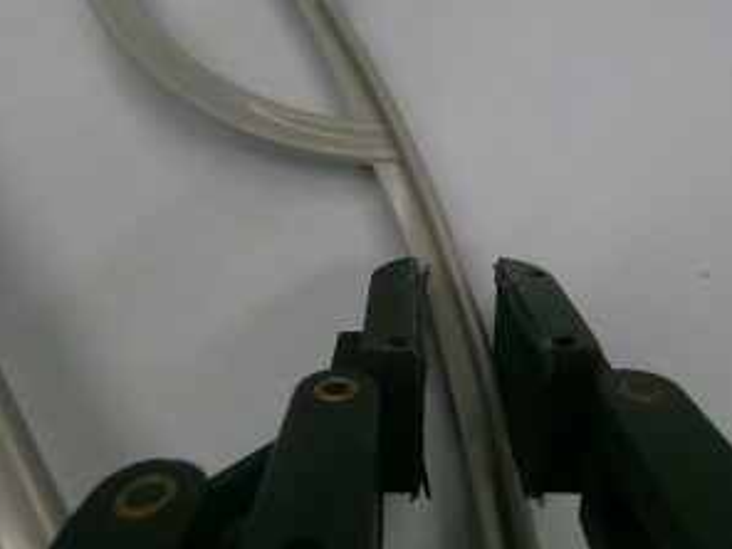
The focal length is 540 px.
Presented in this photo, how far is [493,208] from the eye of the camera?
0.375 feet

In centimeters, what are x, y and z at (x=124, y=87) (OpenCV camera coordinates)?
(-4.6, -3.6, 10.6)

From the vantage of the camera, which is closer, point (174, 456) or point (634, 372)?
point (634, 372)

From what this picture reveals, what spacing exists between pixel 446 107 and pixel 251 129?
0.047 metres

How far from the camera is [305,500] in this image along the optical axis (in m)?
0.053

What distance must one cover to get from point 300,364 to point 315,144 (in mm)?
39

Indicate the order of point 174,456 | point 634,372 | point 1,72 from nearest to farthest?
point 634,372
point 174,456
point 1,72

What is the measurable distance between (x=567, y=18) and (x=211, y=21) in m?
0.085

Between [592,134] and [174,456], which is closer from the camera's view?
[174,456]

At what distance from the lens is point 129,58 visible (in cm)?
10.3

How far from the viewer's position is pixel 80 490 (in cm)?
8.9

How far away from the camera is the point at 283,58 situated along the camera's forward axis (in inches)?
4.49

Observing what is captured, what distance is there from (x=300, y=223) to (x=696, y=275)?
0.084 meters

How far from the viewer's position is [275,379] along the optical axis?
0.097 m

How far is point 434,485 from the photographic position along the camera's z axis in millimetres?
87

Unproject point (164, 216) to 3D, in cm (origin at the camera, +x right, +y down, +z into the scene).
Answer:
(-3.6, -1.1, 10.0)

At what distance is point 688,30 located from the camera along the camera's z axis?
124mm

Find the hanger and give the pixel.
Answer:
(424, 226)
